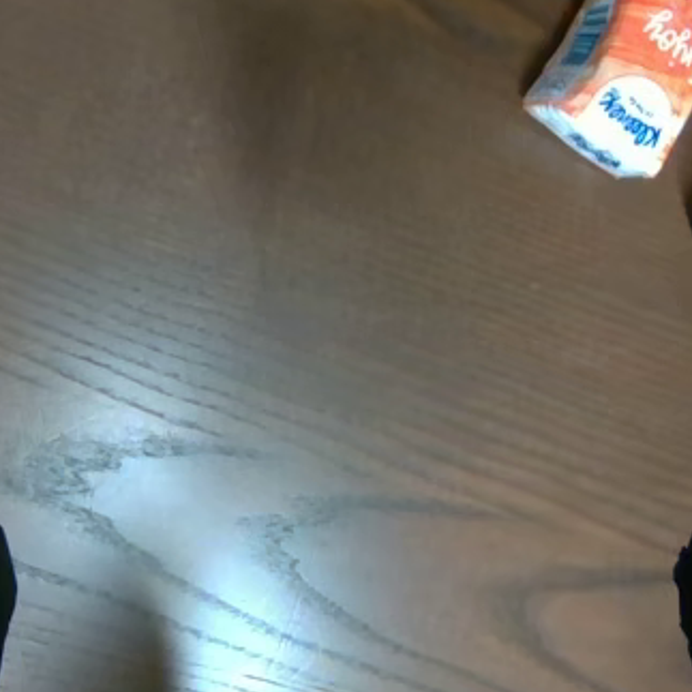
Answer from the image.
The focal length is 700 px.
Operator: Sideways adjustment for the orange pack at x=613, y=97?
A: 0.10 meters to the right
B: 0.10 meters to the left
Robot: A
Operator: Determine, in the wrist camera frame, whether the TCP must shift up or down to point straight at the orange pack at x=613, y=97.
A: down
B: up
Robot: B
